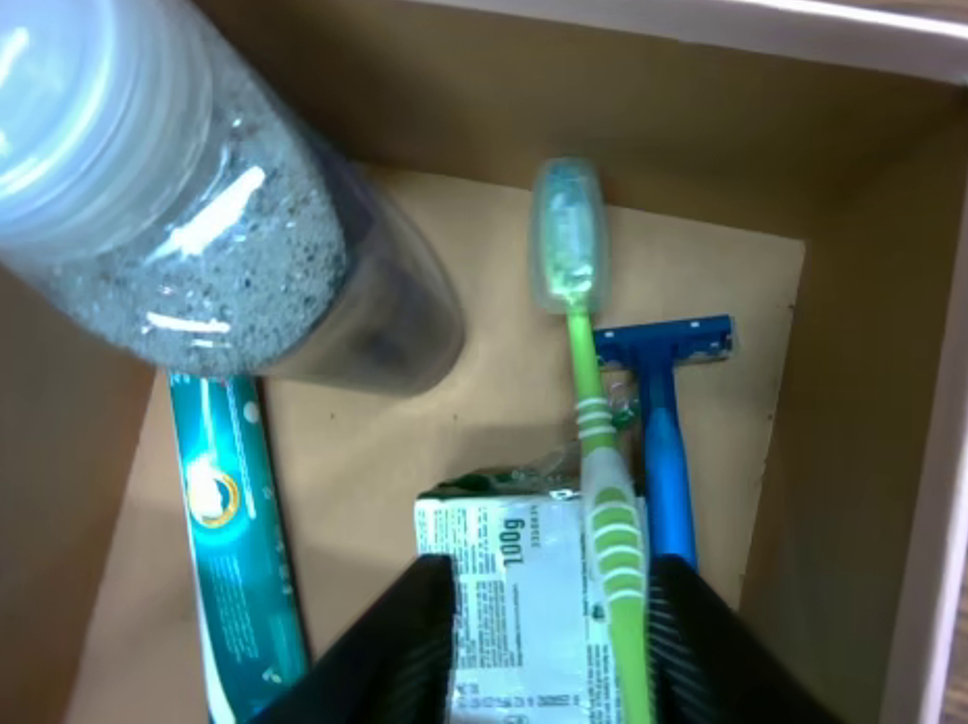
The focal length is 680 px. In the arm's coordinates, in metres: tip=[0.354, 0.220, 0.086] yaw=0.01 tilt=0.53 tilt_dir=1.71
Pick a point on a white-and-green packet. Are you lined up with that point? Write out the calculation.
White-and-green packet: pixel (515, 602)
Spot straight below the gripper: (560, 522)
Gap right in the picture ≈ -0.011 m
Gap up in the picture ≈ -0.019 m
Picture right, in the arm's axes = (cos(yaw), sin(yaw)) = (cos(0.01), sin(0.01)) = (1.000, 0.010)
Picture up, in the arm's axes = (-sin(yaw), cos(yaw)) = (-0.010, 1.000)
Move = gap right × picture right + gap up × picture up = -0.011 × (1.000, 0.010) + (-0.019) × (-0.010, 1.000) = (-0.011, -0.019) m
Target = tip + move = (0.354, 0.220) + (-0.011, -0.019) = (0.343, 0.201) m
Length of the move = √((-0.011)² + (-0.019)²) = 0.022 m
Lined up (within 0.02 m)? 0.022 ≥ 0.02, so no
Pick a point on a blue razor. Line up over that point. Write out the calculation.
Blue razor: pixel (667, 423)
Spot straight below the gripper: (560, 522)
Gap right in the picture ≈ 0.026 m
Gap up in the picture ≈ 0.023 m
Picture right, in the arm's axes = (cos(yaw), sin(yaw)) = (cos(0.01), sin(0.01)) = (1.000, 0.010)
Picture up, in the arm's axes = (-sin(yaw), cos(yaw)) = (-0.010, 1.000)
Move = gap right × picture right + gap up × picture up = 0.026 × (1.000, 0.010) + 0.023 × (-0.010, 1.000) = (0.026, 0.023) m
Target = tip + move = (0.354, 0.220) + (0.026, 0.023) = (0.380, 0.243) m
Length of the move = √(0.026² + 0.023²) = 0.035 m
Lined up already (within 0.02 m)? 0.035 ≥ 0.02, so no
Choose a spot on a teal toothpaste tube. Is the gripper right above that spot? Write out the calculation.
Teal toothpaste tube: pixel (234, 516)
Spot straight below the gripper: (560, 522)
Gap right in the picture ≈ -0.089 m
Gap up in the picture ≈ -0.003 m
Picture right, in the arm's axes = (cos(yaw), sin(yaw)) = (cos(0.01), sin(0.01)) = (1.000, 0.010)
Picture up, in the arm's axes = (-sin(yaw), cos(yaw)) = (-0.010, 1.000)
Move = gap right × picture right + gap up × picture up = -0.089 × (1.000, 0.010) + (-0.003) × (-0.010, 1.000) = (-0.089, -0.004) m
Target = tip + move = (0.354, 0.220) + (-0.089, -0.004) = (0.265, 0.216) m
Length of the move = √((-0.089)² + (-0.004)²) = 0.089 m
Lined up (within 0.02 m)? 0.089 ≥ 0.02, so no
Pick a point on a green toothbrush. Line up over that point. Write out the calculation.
Green toothbrush: pixel (588, 392)
Spot straight below the gripper: (560, 522)
Gap right in the picture ≈ 0.006 m
Gap up in the picture ≈ 0.031 m
Picture right, in the arm's axes = (cos(yaw), sin(yaw)) = (cos(0.01), sin(0.01)) = (1.000, 0.010)
Picture up, in the arm's axes = (-sin(yaw), cos(yaw)) = (-0.010, 1.000)
Move = gap right × picture right + gap up × picture up = 0.006 × (1.000, 0.010) + 0.031 × (-0.010, 1.000) = (0.006, 0.031) m
Target = tip + move = (0.354, 0.220) + (0.006, 0.031) = (0.360, 0.251) m
Length of the move = √(0.006² + 0.031²) = 0.032 m
Lined up already (within 0.02 m)? 0.032 ≥ 0.02, so no
